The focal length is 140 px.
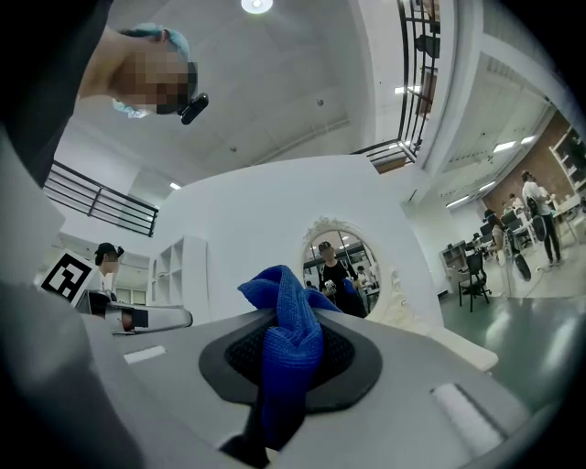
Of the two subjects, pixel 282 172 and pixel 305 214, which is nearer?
pixel 305 214

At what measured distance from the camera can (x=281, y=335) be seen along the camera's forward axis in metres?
0.070

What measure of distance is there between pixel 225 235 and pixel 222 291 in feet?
1.721

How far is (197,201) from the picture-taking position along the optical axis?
176.4cm

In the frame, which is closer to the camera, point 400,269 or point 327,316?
point 327,316

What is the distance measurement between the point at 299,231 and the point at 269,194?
484 mm

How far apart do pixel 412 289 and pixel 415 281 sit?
0.043m

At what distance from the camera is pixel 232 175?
1577mm

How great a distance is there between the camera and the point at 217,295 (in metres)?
1.119

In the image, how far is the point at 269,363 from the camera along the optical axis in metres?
0.060

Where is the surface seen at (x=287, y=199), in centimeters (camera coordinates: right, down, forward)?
(-4.0, -30.5, 109.4)

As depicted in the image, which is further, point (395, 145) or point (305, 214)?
point (395, 145)

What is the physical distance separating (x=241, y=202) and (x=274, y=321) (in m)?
1.391

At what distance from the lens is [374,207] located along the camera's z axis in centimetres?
80.4

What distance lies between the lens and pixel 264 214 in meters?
1.145

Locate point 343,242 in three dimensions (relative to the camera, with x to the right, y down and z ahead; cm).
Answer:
(33.0, 3.4, 84.9)

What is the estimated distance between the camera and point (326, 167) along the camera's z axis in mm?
1047
